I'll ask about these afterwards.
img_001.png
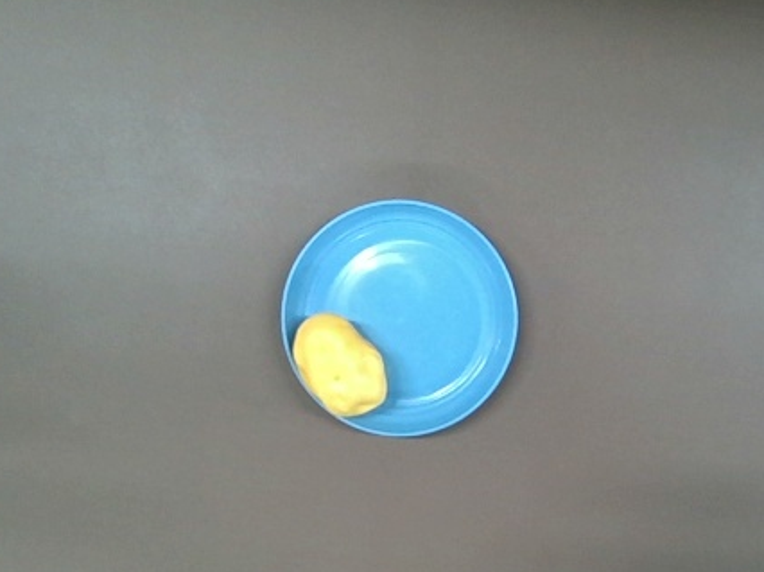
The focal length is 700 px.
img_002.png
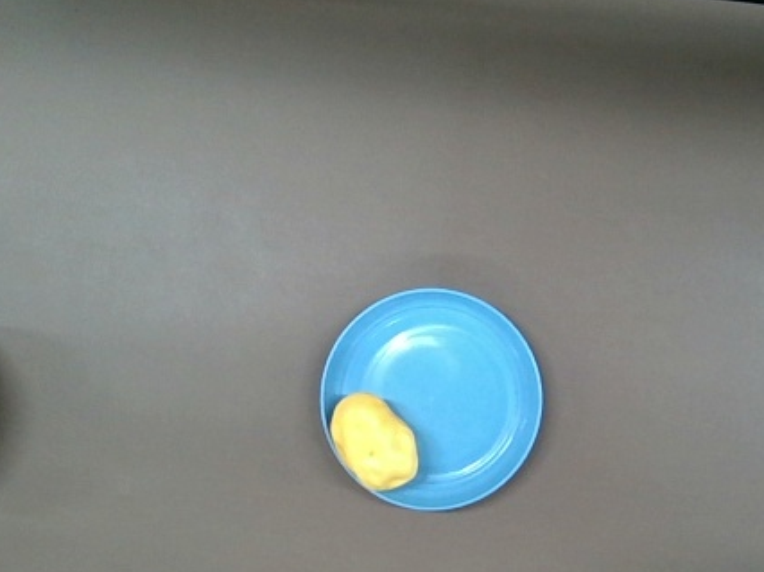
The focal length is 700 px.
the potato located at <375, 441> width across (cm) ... 6.2
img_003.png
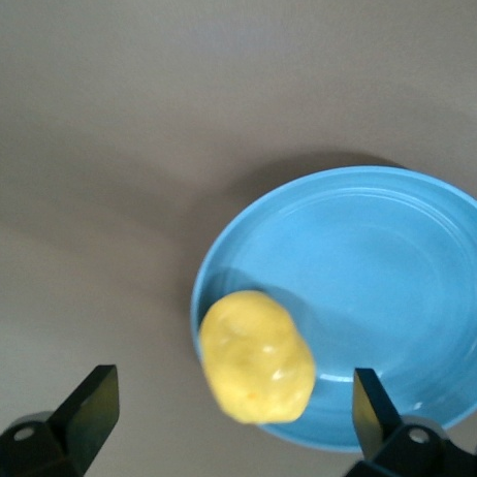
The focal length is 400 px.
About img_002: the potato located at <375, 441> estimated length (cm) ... 9.2
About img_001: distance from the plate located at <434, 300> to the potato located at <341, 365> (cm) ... 10.2
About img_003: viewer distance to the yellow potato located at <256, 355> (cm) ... 21.7
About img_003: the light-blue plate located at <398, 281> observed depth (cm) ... 24.8
